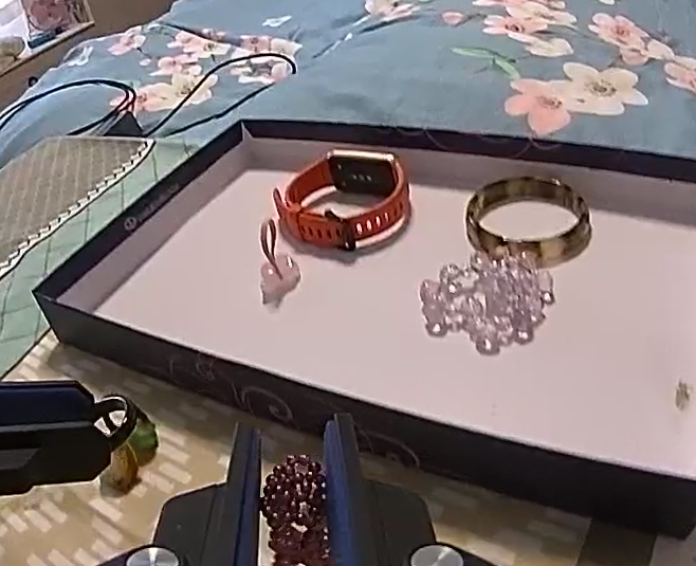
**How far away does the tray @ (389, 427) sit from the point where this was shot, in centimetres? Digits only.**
20.7

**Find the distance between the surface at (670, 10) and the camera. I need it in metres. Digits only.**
0.787

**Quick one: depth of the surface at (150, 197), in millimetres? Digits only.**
354

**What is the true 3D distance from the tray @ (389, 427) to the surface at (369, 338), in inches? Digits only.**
2.8

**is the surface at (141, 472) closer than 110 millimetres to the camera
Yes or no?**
No.

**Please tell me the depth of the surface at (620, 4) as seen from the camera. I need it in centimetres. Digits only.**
78.3

